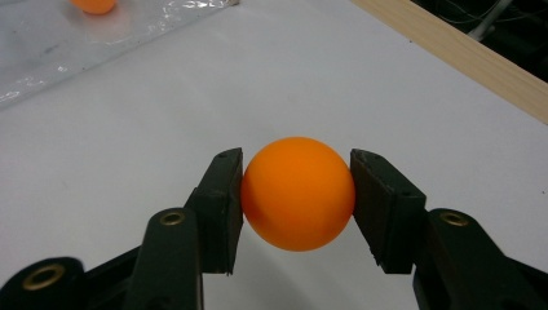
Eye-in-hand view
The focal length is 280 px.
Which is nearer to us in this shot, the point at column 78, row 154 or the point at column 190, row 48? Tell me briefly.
The point at column 78, row 154 is nearer.
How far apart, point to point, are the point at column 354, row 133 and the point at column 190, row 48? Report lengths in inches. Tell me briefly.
My estimate is 6.0 inches.
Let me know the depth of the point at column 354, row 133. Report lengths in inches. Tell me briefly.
That's 8.3 inches.
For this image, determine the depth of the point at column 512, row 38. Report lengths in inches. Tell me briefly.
It's about 53.4 inches away.
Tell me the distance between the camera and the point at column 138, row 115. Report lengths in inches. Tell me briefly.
The depth is 7.8 inches.
